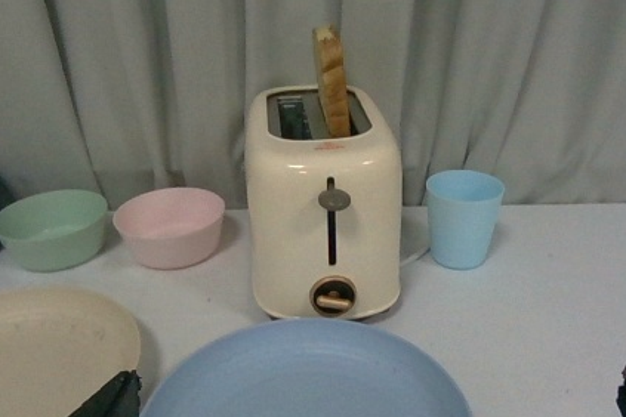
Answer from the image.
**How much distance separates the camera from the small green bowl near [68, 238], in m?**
The distance from the camera to the small green bowl near [68, 238] is 0.60m.

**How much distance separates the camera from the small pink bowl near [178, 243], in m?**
The distance from the camera to the small pink bowl near [178, 243] is 0.59m.

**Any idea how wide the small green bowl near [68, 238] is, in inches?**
Edge to edge, the small green bowl near [68, 238] spans 4in.

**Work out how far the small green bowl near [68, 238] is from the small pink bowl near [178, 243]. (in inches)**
The distance of the small green bowl near [68, 238] from the small pink bowl near [178, 243] is about 5in.

